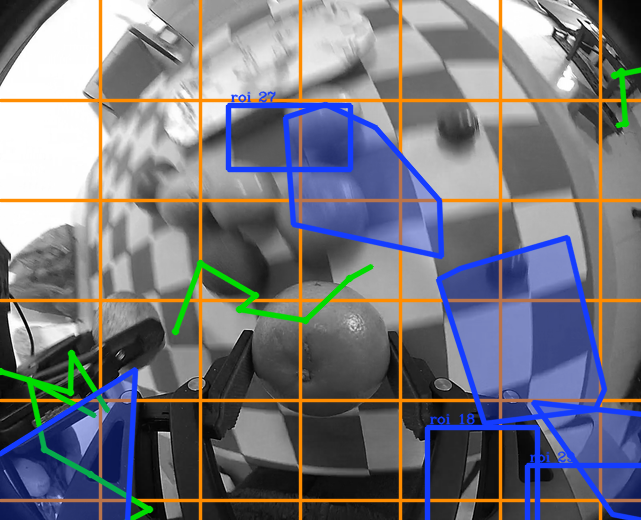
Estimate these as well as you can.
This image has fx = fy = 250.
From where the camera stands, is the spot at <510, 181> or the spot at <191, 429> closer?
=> the spot at <191, 429>
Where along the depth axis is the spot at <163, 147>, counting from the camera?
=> 29.1 cm
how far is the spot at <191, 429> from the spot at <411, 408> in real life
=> 6.5 cm
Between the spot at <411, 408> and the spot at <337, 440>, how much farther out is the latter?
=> 12.9 cm
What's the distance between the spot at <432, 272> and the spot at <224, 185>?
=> 17.3 cm
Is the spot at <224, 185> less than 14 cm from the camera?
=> no
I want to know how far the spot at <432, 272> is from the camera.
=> 17.2 cm
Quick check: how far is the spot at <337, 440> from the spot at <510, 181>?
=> 27.6 cm
